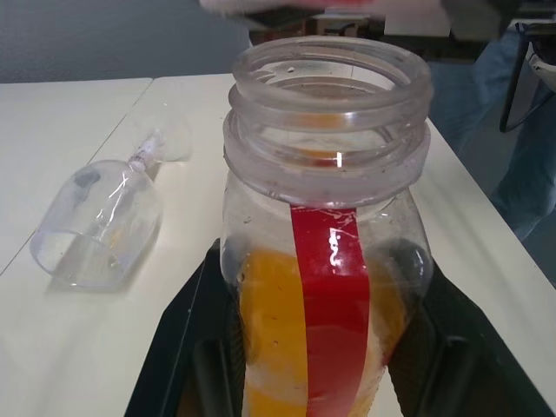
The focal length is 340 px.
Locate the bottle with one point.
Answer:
(326, 261)

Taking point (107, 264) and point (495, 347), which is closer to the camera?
point (495, 347)

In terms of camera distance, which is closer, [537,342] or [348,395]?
[348,395]

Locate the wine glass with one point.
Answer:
[100, 222]

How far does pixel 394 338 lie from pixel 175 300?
4.3cm

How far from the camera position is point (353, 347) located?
0.204 feet

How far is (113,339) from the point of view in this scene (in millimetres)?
205

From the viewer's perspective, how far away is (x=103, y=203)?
0.243 m

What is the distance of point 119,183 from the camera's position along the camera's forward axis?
255 millimetres

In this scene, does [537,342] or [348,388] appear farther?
[537,342]

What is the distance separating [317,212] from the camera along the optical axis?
0.199ft

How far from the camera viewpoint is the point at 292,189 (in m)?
0.061

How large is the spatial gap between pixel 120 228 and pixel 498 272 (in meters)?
0.263

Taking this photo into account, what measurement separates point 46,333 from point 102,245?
0.062 m

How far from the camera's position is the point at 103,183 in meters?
0.251

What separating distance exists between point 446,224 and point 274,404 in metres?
0.240

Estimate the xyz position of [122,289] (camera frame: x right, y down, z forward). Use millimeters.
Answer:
(-107, 54, 233)

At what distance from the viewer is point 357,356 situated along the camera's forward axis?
6.4cm

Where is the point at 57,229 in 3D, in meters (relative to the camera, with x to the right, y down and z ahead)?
(-0.141, 0.012, 0.217)
